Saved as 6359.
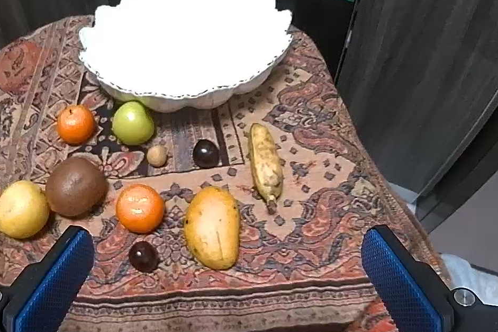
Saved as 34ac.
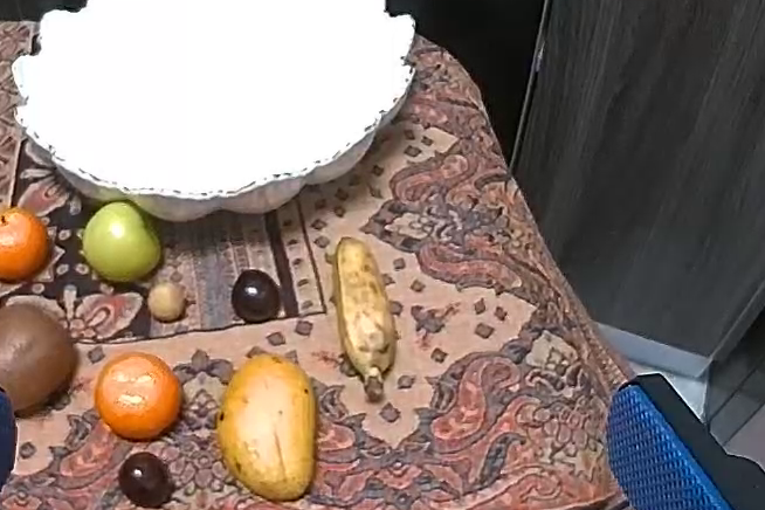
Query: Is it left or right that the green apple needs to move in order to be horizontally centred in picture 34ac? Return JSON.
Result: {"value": "right"}
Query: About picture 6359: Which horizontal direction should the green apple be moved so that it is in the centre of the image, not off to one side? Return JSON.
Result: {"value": "right"}
